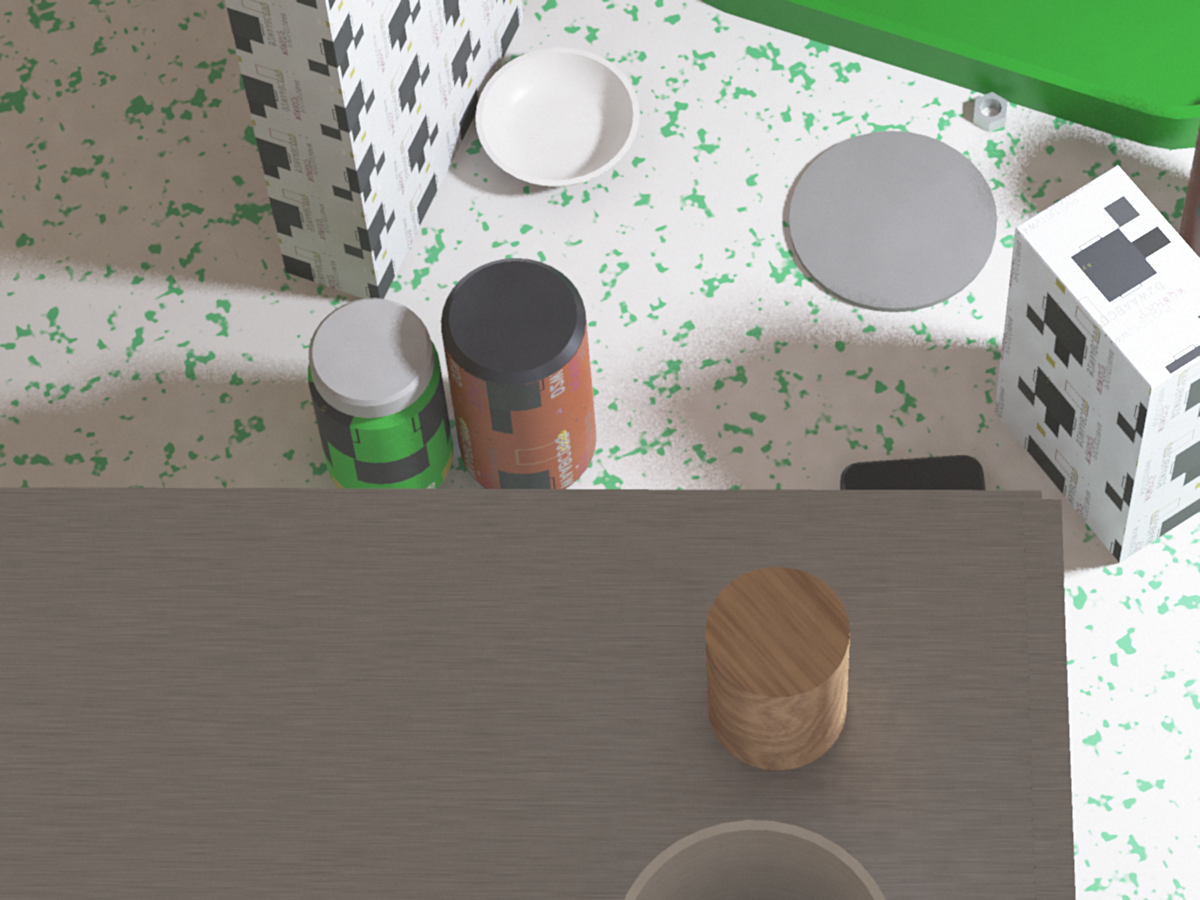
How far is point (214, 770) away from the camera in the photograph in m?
1.212

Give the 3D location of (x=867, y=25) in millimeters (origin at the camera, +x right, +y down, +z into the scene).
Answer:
(133, -211, 1884)

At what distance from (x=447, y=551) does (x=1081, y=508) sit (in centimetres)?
59.9

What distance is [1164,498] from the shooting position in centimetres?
173.8

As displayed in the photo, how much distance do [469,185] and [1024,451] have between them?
12.17 inches

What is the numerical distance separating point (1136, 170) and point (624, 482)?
12.00 inches

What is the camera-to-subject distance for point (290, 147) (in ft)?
5.738

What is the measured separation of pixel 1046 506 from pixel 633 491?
0.136 m

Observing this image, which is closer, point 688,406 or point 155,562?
point 155,562

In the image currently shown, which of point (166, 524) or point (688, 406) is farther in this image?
point (688, 406)

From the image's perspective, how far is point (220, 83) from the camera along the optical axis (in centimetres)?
191.7

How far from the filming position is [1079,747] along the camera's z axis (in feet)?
5.673

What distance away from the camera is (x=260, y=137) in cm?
175.2

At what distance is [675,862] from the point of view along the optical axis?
3.627 feet

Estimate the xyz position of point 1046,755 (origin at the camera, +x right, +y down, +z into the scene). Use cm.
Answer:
(14.2, 9.7, 120.2)

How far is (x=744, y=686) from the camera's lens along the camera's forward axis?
1156mm
